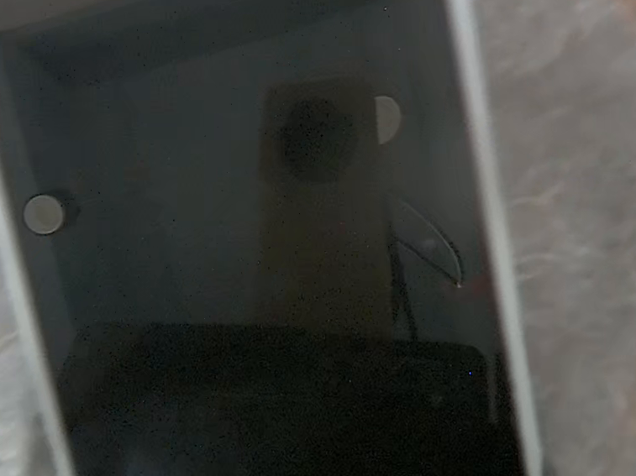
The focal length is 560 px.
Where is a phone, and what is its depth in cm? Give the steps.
Location: (219, 54)
Edge pixels: (28, 352), (512, 274)
Apparent span = √((512 − 28)² + (352 − 274)²) = 490 px
True span ≈ 8.4 cm
Depth = focal length × true span / apparent span = 560 × 8.4 / 490 = 9.6 cm
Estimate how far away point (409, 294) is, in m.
0.093
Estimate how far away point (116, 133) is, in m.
0.094
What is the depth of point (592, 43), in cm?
8.8
